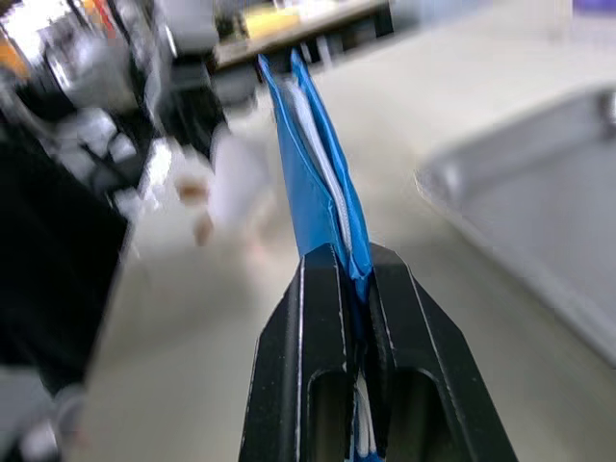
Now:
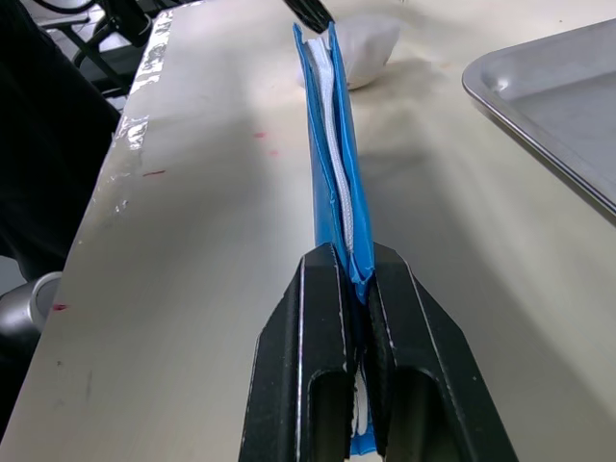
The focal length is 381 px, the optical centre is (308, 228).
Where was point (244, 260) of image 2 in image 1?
[241, 377]
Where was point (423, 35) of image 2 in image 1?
[386, 135]
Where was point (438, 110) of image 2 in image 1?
[401, 209]
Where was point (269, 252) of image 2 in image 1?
hidden
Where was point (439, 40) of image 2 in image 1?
[400, 139]
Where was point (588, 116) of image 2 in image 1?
[529, 203]
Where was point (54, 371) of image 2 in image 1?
out of view
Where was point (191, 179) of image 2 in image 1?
[192, 299]
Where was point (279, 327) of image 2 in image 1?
on the gripper
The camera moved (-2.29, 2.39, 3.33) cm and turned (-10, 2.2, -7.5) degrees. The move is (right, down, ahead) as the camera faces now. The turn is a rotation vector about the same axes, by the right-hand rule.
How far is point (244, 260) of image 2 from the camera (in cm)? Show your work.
Match in image 1: (241, 377)
Lens distortion: small
Without the rotation = (241, 377) rotated by (10, -2.2, 7.5) degrees = (215, 295)
Disparity in y = 295 − 260 = 35 px
Pixels from centre = 295 − 228 = 67 px
Depth = (focal length × move down − pixels from centre × move ahead) / disparity = (381 × 2.39 − 67 × 3.33) / 35 = (910.59 − 223.11) / 35 = 687.48 / 35 = 19.6 cm
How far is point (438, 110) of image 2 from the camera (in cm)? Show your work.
Match in image 1: (401, 209)
Lens distortion: small
Without the rotation = (401, 209) rotated by (10, -2.2, 7.5) degrees = (394, 153)
Disparity in x = 394 − 438 = -44 px
Pixels from centre = 394 − 308 = 86 px
Depth = (focal length × move right − pixels from centre × move ahead) / disparity = (381 × (-2.29) − 86 × 3.33) / (-44) = (-872.49 − 286.38) / (-44) = -1158.87 / (-44) = 26.3 cm
